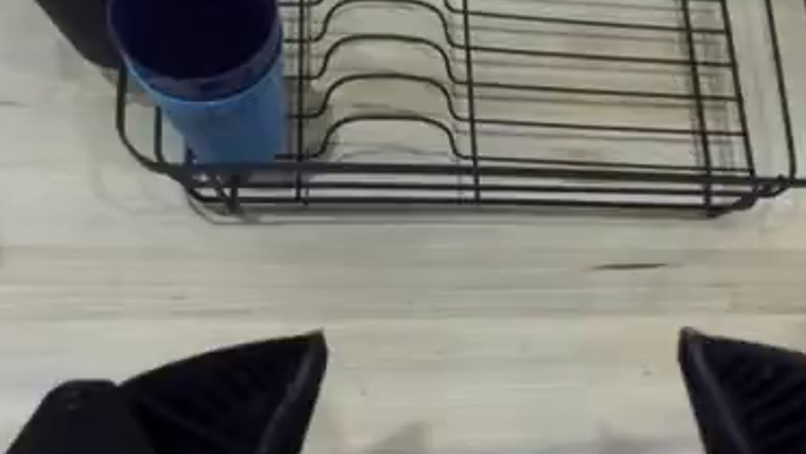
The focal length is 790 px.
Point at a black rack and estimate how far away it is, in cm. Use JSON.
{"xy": [541, 37], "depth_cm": 55.8}
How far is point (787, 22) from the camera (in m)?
0.600
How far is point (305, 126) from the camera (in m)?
0.507
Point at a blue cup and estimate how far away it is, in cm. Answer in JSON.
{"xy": [191, 3], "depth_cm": 37.4}
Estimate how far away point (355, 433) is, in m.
0.458
